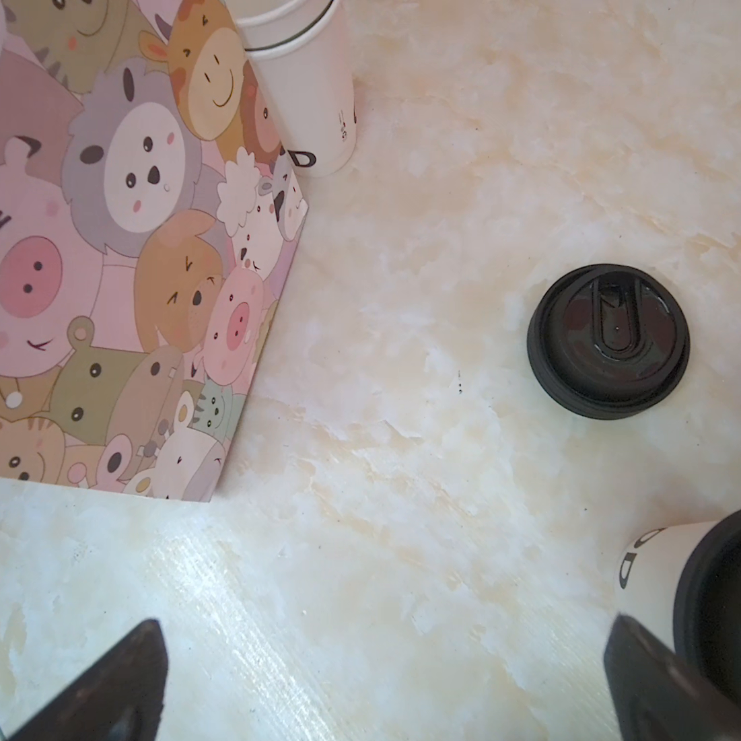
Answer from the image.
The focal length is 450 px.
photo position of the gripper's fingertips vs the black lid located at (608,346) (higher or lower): Lower.
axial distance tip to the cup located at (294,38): 21.2 cm.
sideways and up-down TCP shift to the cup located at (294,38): Left by 4.6 cm, up by 13.3 cm.
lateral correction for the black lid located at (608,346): Right.
